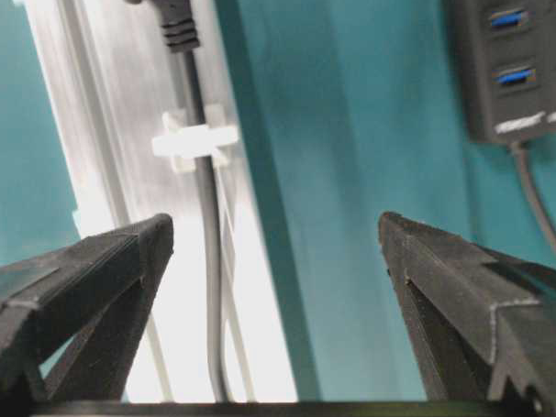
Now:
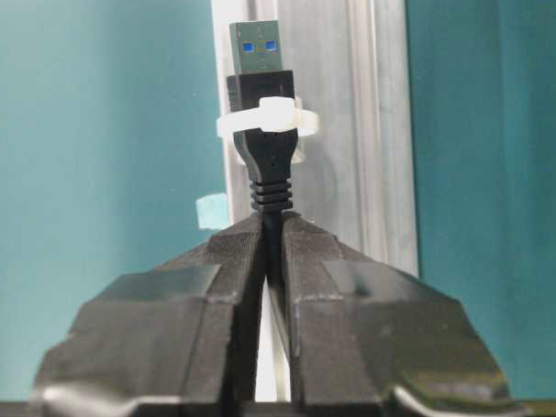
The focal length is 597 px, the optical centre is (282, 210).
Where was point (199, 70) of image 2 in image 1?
out of view
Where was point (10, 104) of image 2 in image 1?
out of view
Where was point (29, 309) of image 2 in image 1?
out of view
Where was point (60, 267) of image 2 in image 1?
out of view
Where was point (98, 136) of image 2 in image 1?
out of view
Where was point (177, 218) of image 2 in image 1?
out of view
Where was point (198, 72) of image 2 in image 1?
out of view
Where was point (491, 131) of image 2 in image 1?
out of view
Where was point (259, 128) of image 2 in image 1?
out of view
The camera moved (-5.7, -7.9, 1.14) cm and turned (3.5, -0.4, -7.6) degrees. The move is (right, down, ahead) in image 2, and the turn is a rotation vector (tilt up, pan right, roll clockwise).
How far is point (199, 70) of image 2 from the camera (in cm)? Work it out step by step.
In image 1: out of view, so can't triangulate
Estimated depth ≈ 20.8 cm
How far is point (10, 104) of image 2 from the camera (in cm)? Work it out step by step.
In image 1: out of view, so can't triangulate
Estimated depth ≈ 20.4 cm
